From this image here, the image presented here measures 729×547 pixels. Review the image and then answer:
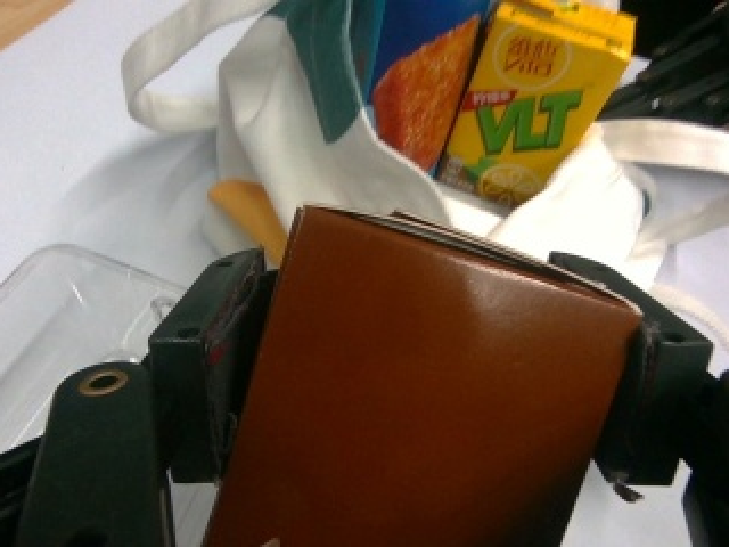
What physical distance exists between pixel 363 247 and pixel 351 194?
3.76 inches

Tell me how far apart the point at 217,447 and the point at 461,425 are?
1.51 inches

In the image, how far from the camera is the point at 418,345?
76 millimetres

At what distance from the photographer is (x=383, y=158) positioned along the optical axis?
152 millimetres

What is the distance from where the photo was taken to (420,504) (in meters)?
0.08

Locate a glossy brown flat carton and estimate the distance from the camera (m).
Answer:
(424,411), 0.077 m

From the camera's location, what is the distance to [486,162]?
11.11 inches

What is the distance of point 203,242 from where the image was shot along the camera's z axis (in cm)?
26.0

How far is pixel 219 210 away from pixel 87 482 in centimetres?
18.5

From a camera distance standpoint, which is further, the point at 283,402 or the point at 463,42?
the point at 463,42

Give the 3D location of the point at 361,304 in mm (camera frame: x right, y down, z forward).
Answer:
(-1, 5, 77)

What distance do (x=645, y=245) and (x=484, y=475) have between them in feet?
0.85

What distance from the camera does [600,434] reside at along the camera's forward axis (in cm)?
8.2

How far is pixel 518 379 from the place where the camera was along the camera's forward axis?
7.6 cm

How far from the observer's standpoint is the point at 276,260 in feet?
0.65

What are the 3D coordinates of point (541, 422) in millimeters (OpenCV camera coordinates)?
(27, 23, 77)

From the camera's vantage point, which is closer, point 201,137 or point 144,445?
point 144,445

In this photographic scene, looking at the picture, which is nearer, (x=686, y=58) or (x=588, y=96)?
(x=588, y=96)
